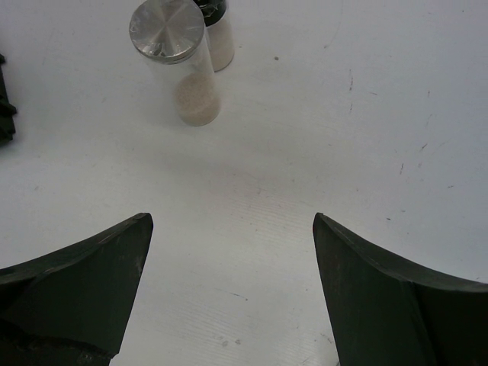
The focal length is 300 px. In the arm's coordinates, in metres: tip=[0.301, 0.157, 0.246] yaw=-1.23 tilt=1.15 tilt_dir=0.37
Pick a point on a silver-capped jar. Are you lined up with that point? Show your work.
Silver-capped jar: pixel (166, 30)
Where the gripper would land if lowered straight down: (249, 249)
Error right in the image ≈ -0.069 m
Error up in the image ≈ 0.183 m
Image right, in the arm's axes = (cos(yaw), sin(yaw)) = (cos(-1.23), sin(-1.23)) = (0.334, -0.942)
Image up, in the arm's axes = (-sin(yaw), cos(yaw)) = (0.942, 0.334)
Move = error right · image right + error up · image up = -0.069 · (0.334, -0.942) + 0.183 · (0.942, 0.334) = (0.149, 0.126) m
Target = tip + move = (0.301, 0.157) + (0.149, 0.126) = (0.450, 0.283) m
Length of the move = √(0.149² + 0.126²) = 0.195 m
Lined up (within 0.02 m)? 0.195 ≥ 0.02, so no
